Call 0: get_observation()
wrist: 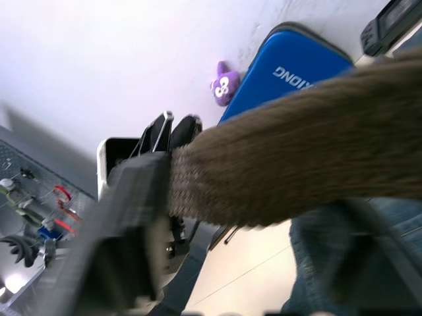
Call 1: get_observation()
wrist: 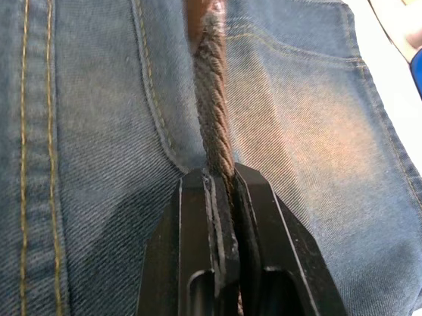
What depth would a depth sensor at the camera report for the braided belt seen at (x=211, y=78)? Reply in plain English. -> Estimated at 91 millimeters.
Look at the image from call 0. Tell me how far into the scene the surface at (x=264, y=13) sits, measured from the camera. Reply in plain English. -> Depth: 629 millimeters.
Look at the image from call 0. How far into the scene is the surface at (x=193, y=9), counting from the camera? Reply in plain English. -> Maybe 676 millimeters.
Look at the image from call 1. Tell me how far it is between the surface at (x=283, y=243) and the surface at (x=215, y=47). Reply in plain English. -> Around 63 millimeters, point to point.
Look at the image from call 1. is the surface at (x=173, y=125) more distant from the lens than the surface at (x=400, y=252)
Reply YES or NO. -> NO.
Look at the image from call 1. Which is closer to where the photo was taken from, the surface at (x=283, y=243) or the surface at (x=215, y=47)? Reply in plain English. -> Closer: the surface at (x=283, y=243)
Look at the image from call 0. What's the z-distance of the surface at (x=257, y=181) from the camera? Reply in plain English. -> Roughly 68 millimeters.
